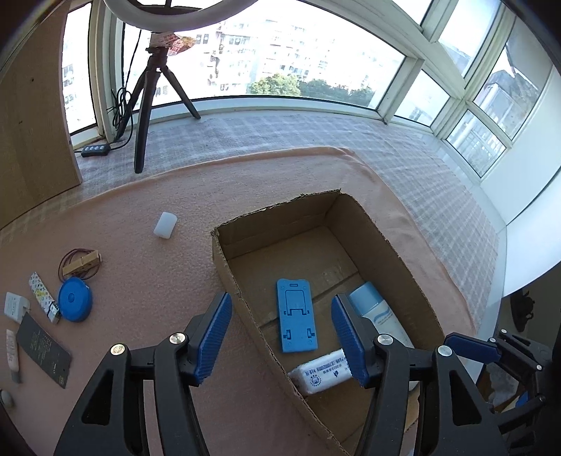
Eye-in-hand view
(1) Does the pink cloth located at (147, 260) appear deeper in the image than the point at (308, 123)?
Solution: No.
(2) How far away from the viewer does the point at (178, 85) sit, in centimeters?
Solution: 27.0 centimeters.
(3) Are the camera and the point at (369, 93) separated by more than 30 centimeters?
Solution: Yes.
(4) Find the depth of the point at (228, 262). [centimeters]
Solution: 22.6 centimeters.
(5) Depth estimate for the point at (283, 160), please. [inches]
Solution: 14.1 inches.
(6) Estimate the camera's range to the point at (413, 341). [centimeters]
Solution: 21.2 centimeters.
